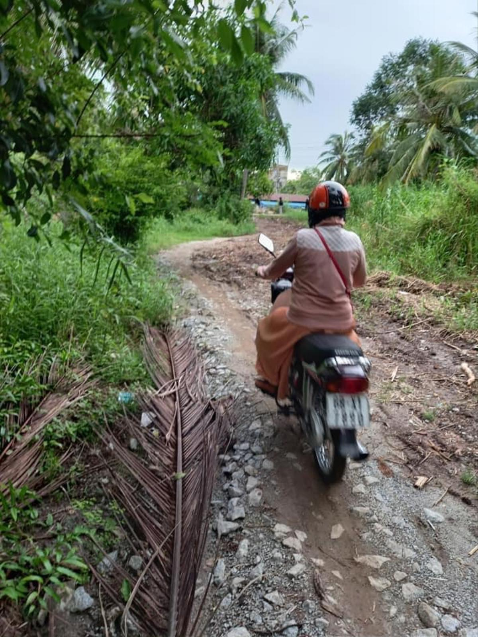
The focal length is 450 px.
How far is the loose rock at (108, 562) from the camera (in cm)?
219.1
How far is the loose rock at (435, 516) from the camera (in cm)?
256.6
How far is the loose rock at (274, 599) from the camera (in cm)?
207.0
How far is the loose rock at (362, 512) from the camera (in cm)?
259.4
